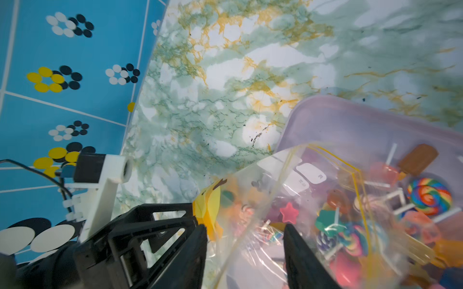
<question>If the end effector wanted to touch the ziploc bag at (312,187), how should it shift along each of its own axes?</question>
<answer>80 millimeters right, then 37 millimeters down, then 80 millimeters forward</answer>
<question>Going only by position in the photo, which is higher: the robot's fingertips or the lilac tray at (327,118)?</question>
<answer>The lilac tray at (327,118)</answer>
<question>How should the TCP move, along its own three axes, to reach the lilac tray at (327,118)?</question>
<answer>95 millimeters right, then 28 millimeters up, then 111 millimeters forward</answer>
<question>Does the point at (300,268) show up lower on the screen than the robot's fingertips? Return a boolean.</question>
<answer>True</answer>
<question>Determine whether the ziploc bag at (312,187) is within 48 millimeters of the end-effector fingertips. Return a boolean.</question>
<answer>False</answer>
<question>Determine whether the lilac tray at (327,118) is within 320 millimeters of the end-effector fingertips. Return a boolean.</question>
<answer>True</answer>
